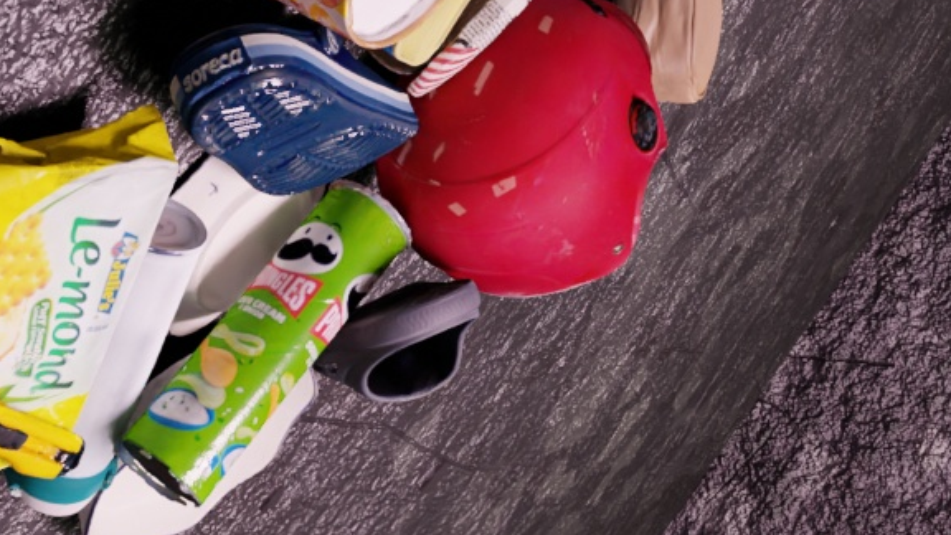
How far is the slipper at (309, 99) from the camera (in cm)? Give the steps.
Edge pixels: (172, 111), (415, 113)
True size across the line of sight ≈ 15.1 cm
Size in pixels = sqrt((415 - 172)^2 + (113 - 111)^2) = 243 px
Focal length ≈ 1510 px
Depth = focal length * true size / size in pixels = 1510 * 15.1 / 243 = 93.8 cm
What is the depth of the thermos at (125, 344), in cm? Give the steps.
Edge pixels: (205, 226), (37, 512)
True size across the line of sight ≈ 21.3 cm
Size in pixels = sqrt((205 - 37)^2 + (512 - 226)^2) = 332 px
Depth = focal length * true size / size in pixels = 1510 * 21.3 / 332 = 96.9 cm
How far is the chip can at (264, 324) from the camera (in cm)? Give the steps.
Edge pixels: (379, 194), (148, 483)
True size across the line of sight ≈ 24.9 cm
Size in pixels = sqrt((379 - 148)^2 + (483 - 194)^2) = 370 px
Depth = focal length * true size / size in pixels = 1510 * 24.9 / 370 = 101.6 cm
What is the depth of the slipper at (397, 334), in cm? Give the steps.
Edge pixels: (315, 361), (459, 361)
True size across the line of sight ≈ 10.8 cm
Size in pixels = 459 - 315 = 144 px
Depth = focal length * true size / size in pixels = 1510 * 10.8 / 144 = 113.3 cm
